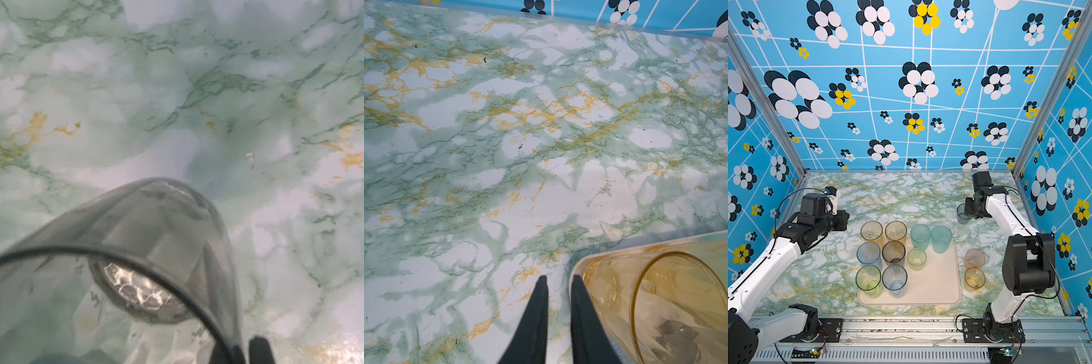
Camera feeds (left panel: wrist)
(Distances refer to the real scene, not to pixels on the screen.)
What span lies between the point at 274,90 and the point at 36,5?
0.411ft

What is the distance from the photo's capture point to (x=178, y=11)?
191mm

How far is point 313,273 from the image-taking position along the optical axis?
0.201m

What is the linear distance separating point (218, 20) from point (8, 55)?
107 mm

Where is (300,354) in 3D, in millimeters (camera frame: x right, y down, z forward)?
(62, 81, 208)

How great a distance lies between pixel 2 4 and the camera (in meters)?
0.203

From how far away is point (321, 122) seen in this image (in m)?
0.189

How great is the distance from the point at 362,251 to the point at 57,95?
16.9 centimetres

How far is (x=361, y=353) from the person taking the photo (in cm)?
20.4

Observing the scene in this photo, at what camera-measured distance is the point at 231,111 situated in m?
0.195

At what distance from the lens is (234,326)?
0.525 ft

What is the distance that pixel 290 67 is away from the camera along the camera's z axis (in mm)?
187

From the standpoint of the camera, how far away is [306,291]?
20.3cm

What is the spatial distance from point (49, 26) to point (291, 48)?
121 mm

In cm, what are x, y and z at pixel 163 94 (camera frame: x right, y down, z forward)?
(-0.7, -4.2, 19.8)

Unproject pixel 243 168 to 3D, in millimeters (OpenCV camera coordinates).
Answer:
(32, -7, 198)
